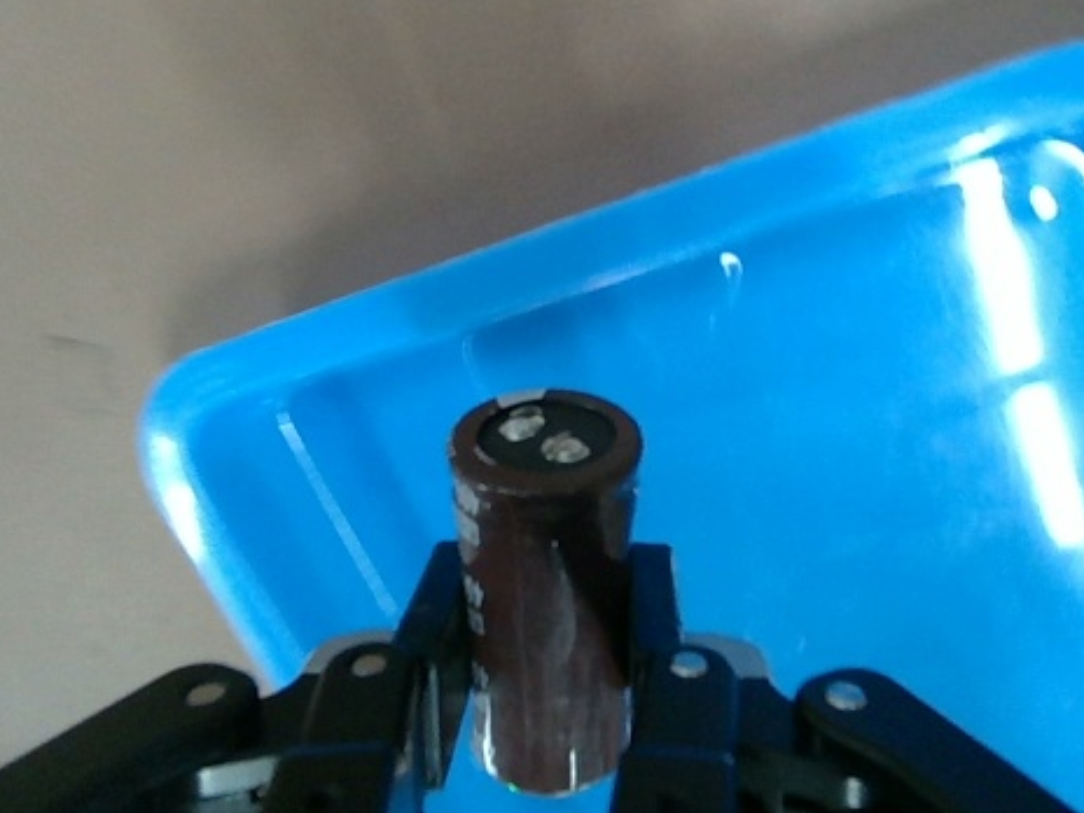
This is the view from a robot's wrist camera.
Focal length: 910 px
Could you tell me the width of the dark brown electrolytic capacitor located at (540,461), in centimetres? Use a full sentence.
The physical width of the dark brown electrolytic capacitor located at (540,461) comes out to 2.4 centimetres.
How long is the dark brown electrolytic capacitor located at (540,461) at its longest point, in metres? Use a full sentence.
Along its longest axis, the dark brown electrolytic capacitor located at (540,461) measures 0.063 metres.
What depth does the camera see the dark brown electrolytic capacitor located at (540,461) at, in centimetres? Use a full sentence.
The dark brown electrolytic capacitor located at (540,461) sits 12.8 centimetres from the camera.
